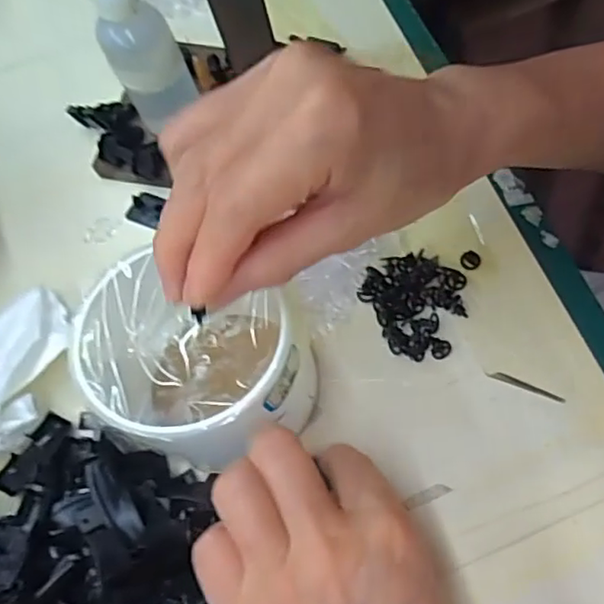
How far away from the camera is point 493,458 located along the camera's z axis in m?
0.263

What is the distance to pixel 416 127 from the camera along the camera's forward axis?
0.193 meters

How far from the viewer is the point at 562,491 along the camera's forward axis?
0.816 feet

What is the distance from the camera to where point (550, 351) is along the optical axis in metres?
0.281

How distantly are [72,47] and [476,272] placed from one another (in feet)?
1.027

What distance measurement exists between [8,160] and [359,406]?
27.1cm

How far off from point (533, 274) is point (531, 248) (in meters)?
0.017

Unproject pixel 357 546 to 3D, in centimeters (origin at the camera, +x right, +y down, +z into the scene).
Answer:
(1.9, 7.9, 17.9)

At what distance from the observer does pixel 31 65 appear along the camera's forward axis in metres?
0.441

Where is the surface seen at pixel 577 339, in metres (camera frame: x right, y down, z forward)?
(0.145, 0.020, 0.281)

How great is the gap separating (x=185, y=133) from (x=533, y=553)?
0.220m

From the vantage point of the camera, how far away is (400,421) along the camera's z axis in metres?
0.279

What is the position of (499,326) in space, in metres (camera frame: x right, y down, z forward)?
(0.106, 0.014, 0.292)

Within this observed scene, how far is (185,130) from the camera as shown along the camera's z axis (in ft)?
0.672

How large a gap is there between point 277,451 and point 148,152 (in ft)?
0.705

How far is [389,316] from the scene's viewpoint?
301mm

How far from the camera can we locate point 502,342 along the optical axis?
0.944 feet
